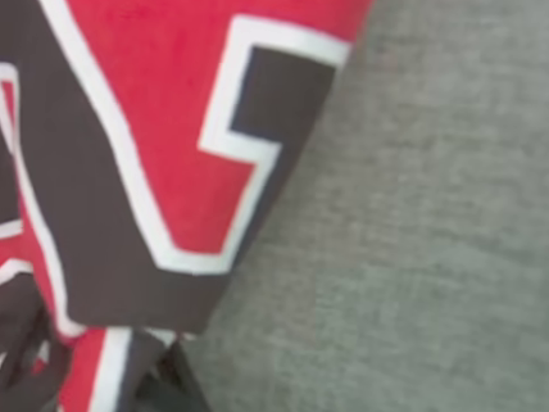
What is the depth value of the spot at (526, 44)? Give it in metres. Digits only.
0.096
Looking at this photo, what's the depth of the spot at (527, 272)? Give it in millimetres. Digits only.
95
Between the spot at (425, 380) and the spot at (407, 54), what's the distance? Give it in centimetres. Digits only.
4.6
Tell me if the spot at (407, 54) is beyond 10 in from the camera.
no
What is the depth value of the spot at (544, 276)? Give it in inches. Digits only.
3.7
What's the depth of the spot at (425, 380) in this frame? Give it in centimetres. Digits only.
9.8
